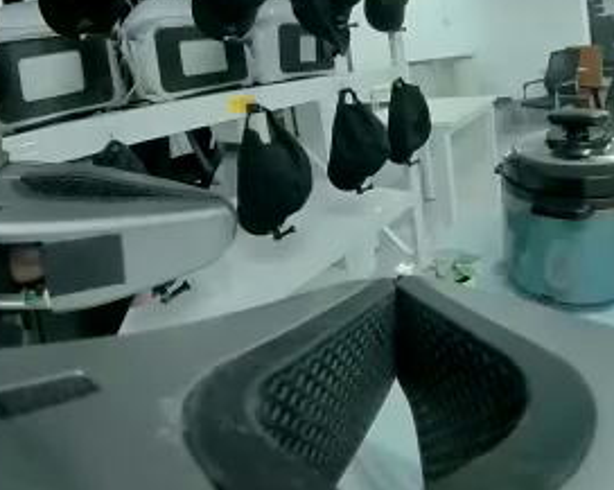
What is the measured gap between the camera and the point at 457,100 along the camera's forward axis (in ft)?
6.01

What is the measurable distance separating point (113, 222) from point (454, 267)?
51.7 centimetres

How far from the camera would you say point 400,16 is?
80.2 centimetres

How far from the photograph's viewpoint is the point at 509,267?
0.54 meters

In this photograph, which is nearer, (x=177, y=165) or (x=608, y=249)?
(x=608, y=249)

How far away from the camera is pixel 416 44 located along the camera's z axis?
415.3 cm

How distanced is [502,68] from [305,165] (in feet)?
14.33

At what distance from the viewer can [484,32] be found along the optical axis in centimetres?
346.8

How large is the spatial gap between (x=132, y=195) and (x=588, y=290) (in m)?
0.54

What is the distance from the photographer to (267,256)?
0.92m

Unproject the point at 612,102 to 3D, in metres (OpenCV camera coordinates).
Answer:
(2.200, -0.859, 1.682)

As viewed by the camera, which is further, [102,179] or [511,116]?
[511,116]

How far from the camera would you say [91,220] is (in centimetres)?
11.5

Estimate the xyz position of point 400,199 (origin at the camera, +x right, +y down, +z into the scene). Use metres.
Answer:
(0.303, -0.138, 1.097)

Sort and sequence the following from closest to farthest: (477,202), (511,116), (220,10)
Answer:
(220,10)
(477,202)
(511,116)

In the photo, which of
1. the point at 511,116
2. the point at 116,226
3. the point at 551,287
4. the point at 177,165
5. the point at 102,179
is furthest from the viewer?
the point at 511,116

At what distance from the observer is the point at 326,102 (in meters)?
1.34

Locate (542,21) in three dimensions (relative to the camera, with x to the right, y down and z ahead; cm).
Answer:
(293.5, -263.9, 292.4)

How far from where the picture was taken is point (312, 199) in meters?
1.22

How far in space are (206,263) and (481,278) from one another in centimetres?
55.9

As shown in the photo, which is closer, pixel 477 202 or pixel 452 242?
pixel 452 242

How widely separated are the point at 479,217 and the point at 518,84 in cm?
410.2

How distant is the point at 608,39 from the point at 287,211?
601.9 cm
